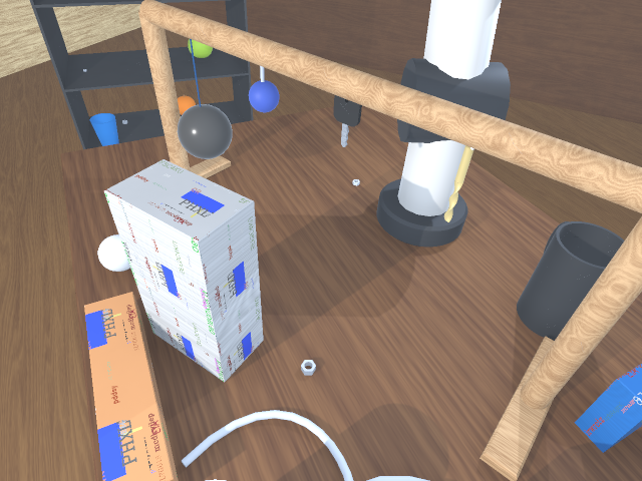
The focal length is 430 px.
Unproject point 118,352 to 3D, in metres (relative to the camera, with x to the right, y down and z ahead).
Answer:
(-0.182, 0.101, 0.386)

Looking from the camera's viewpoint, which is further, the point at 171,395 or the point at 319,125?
the point at 319,125

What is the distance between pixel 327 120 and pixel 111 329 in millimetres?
563

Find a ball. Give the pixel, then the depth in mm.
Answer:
[264,96], 422 mm

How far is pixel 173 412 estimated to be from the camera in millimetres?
385

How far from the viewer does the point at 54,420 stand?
1.212m

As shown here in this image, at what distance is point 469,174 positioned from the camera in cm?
70.4

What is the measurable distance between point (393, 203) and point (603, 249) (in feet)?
0.793

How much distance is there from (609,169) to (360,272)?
0.307 m

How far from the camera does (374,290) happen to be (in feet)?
1.659

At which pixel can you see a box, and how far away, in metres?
(193, 263), 0.309 metres

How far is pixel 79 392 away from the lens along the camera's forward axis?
127.7 centimetres

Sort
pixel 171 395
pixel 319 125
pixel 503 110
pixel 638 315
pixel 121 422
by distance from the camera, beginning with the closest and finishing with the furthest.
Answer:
pixel 121 422, pixel 171 395, pixel 503 110, pixel 638 315, pixel 319 125

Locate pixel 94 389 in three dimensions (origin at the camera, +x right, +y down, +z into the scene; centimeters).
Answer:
(-18.9, 12.4, 35.9)

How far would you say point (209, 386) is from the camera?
405 millimetres

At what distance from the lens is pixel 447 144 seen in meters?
0.490

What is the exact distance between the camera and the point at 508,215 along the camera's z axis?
626 millimetres

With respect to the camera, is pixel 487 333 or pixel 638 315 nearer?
pixel 487 333

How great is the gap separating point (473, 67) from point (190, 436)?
44.8 centimetres
